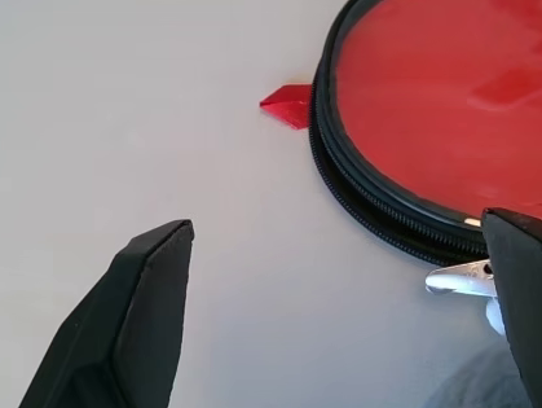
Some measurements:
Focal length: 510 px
The spot at pixel <426, 150> and the spot at pixel <95, 384>: which is further from the camera?
spot at pixel <426, 150>
Find a shiny metal clasp and give the pixel.
<457, 277>
